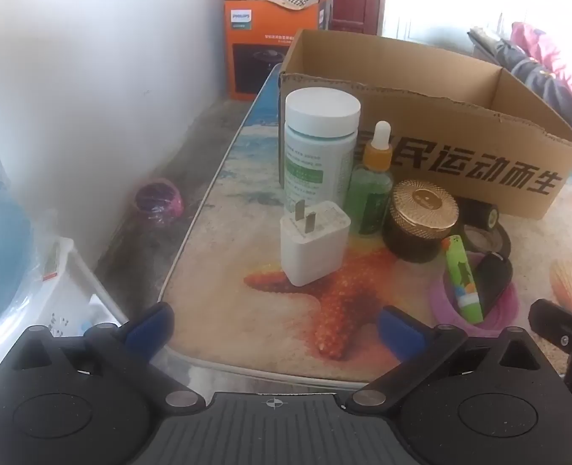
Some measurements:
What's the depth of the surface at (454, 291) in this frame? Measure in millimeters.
Approximately 192mm.
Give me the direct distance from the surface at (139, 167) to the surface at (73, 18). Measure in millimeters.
Around 560mm.
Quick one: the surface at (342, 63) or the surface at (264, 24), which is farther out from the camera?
The surface at (264, 24) lies farther out.
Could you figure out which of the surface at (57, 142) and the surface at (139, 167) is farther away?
The surface at (139, 167).
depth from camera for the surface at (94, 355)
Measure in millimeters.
Maybe 73mm.
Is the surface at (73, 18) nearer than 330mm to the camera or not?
no
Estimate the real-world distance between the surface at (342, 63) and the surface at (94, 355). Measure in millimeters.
approx 428mm
